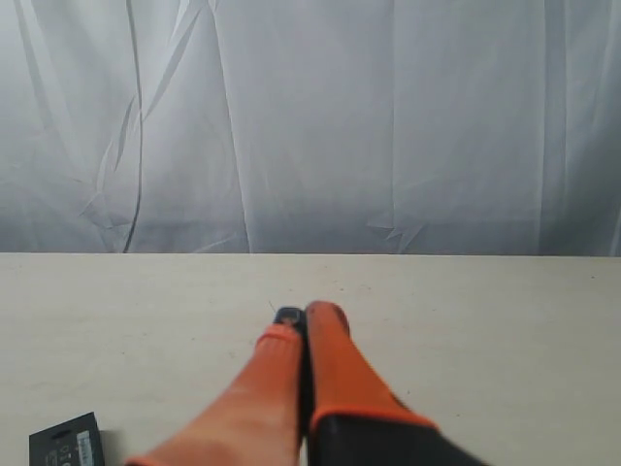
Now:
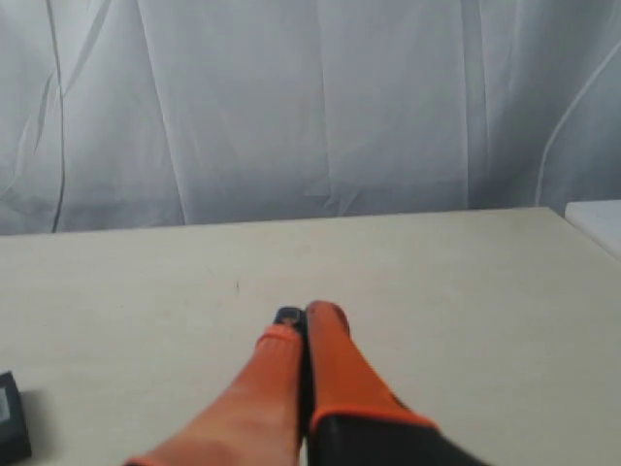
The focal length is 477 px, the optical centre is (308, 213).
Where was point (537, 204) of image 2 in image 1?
[612, 254]
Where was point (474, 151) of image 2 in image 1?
[550, 192]
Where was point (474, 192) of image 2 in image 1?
[547, 234]
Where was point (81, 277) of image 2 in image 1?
[153, 302]
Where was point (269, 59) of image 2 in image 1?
[340, 93]
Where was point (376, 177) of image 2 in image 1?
[442, 212]
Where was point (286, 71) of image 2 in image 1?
[357, 105]
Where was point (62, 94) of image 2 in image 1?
[142, 120]
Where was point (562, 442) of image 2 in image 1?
out of view
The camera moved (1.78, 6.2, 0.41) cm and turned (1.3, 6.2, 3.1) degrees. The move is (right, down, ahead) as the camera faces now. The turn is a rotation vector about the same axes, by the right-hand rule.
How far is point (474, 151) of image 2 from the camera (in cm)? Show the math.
Match in image 1: (550, 192)
Lens distortion: small
Without the rotation = (550, 192) rotated by (-1.3, -6.2, -3.1) degrees = (487, 192)
Parallax in y = 192 − 151 = 41 px
Pixels from centre = 192 − 213 = -21 px
Depth = (focal length × move down − pixels from centre × move ahead) ÷ parallax = (477 × 6.2 − (-21) × 0.41) ÷ 41 = (2957.4 − (-8.61)) ÷ 41 = 2966.01 ÷ 41 = 72.3 cm
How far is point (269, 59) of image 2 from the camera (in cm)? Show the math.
Match in image 1: (340, 93)
Lens distortion: small
Without the rotation = (340, 93) rotated by (-1.3, -6.2, -3.1) degrees = (282, 104)
Parallax in y = 104 − 59 = 45 px
Pixels from centre = 104 − 213 = -109 px
Depth = (focal length × move down − pixels from centre × move ahead) ÷ parallax = (477 × 6.2 − (-109) × 0.41) ÷ 45 = (2957.4 − (-44.69)) ÷ 45 = 3002.09 ÷ 45 = 66.7 cm
